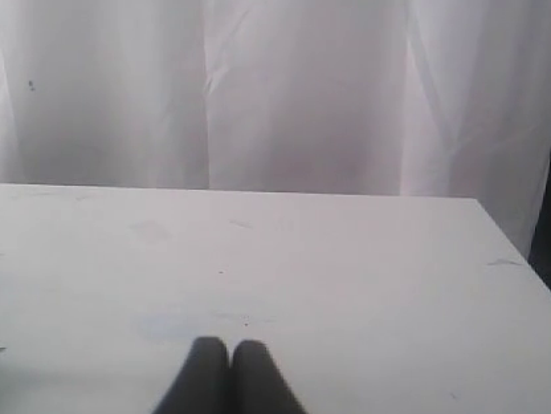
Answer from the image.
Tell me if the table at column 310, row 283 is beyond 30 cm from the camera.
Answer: yes
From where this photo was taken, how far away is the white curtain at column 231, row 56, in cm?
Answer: 77.4 cm
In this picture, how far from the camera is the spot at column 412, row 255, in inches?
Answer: 24.7 in
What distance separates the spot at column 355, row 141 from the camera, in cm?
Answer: 81.5 cm
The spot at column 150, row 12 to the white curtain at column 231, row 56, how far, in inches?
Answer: 4.2 in
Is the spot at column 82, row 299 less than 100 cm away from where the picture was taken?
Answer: yes
